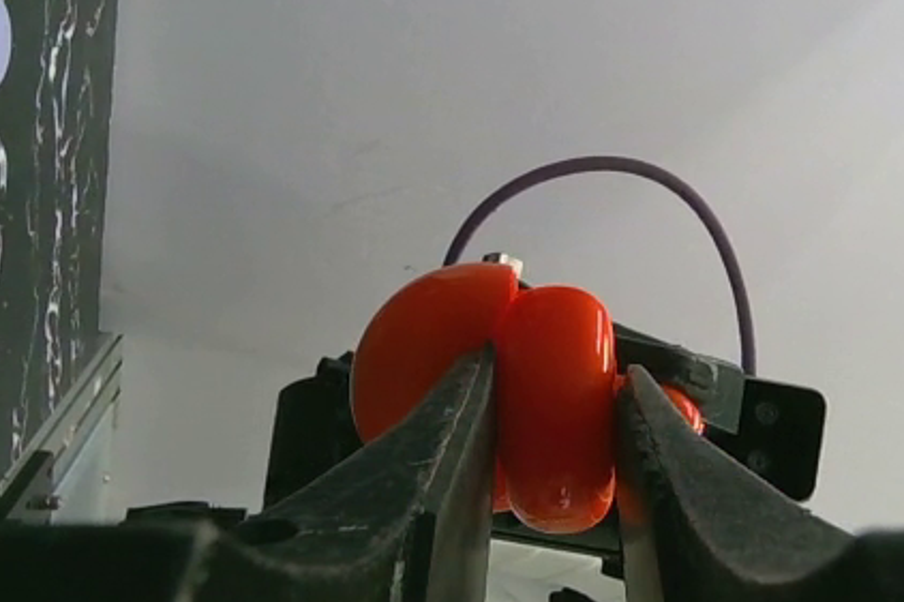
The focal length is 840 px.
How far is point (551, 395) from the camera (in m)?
0.13
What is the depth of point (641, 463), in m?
0.10
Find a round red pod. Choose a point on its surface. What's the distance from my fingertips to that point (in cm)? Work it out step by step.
Where the fingertips would meet: pixel (552, 365), depth ~ 14.9 cm
Round red pod: pixel (558, 348), depth ~ 13.8 cm
Ahead = object depth - fingertip depth = 13.8 - 14.9 = -1.1 cm
Right of the fingertips ~ 0.1 cm
Down from the fingertips ~ -0.4 cm
Distance = sqrt(ahead**2 + right**2 + down**2) = sqrt((-1.1)**2 + 0.1**2 + (-0.4)**2) = 1.2 cm
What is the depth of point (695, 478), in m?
0.09
